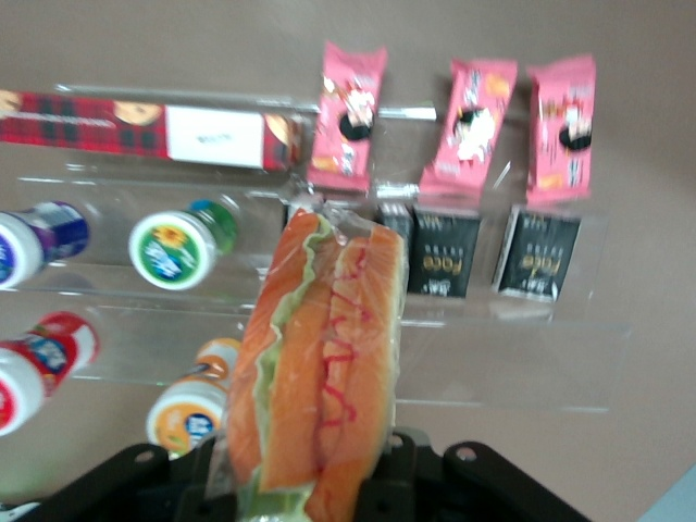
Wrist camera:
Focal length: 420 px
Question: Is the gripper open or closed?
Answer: It appears closed around the wrapped sandwich.

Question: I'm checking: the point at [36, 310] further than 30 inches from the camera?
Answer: no

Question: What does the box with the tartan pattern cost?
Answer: Can't tell from the photo.

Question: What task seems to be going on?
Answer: The gripper seems to be picking or placing a wrapped sandwich at a display of packaged goods.

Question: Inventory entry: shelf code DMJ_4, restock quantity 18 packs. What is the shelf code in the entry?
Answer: DMJ_4

